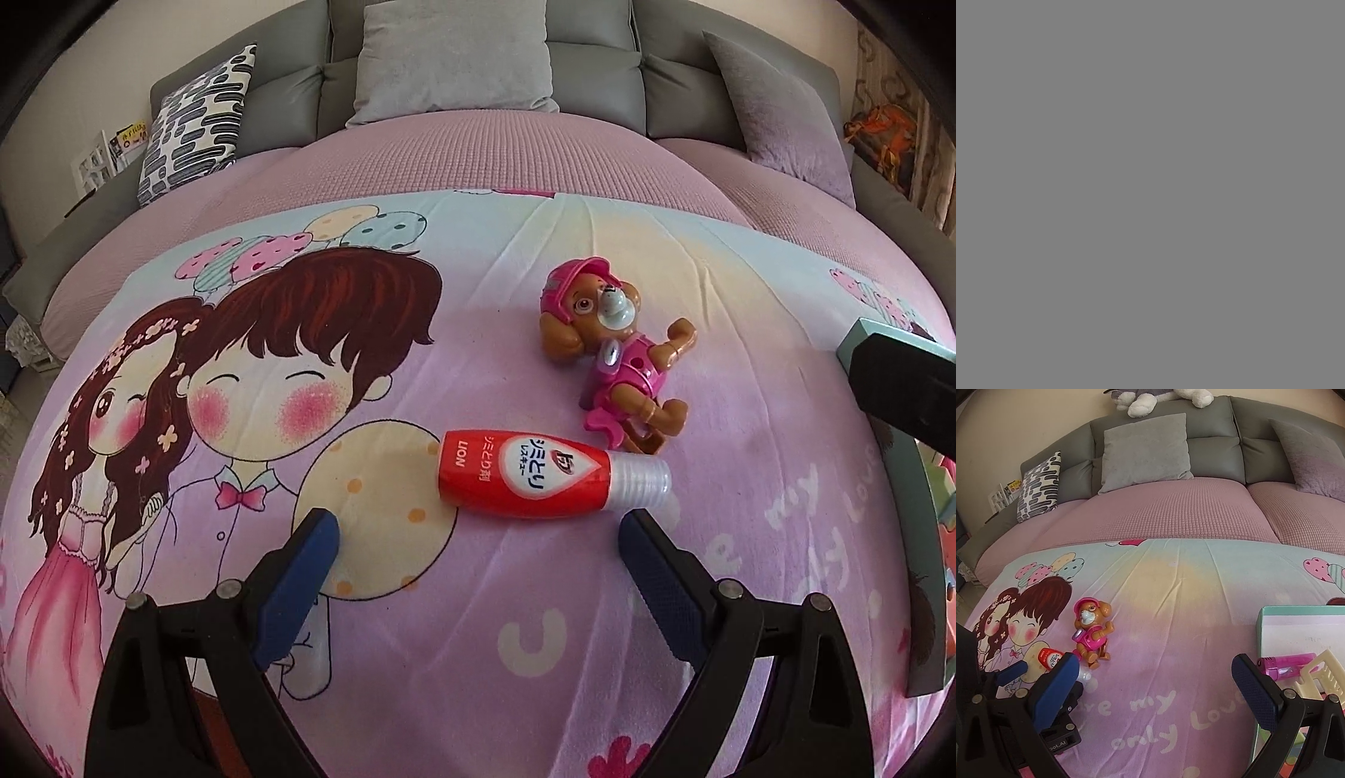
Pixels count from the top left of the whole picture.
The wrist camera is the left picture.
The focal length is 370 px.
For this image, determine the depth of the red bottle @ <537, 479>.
Approximately 4.1 in

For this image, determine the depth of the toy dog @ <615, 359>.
Approximately 4.5 in

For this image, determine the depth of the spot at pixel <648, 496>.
Approximately 4.1 in

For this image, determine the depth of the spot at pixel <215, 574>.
Approximately 4.0 in

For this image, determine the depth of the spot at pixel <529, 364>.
Approximately 5.7 in

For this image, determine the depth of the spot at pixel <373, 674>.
Approximately 3.4 in

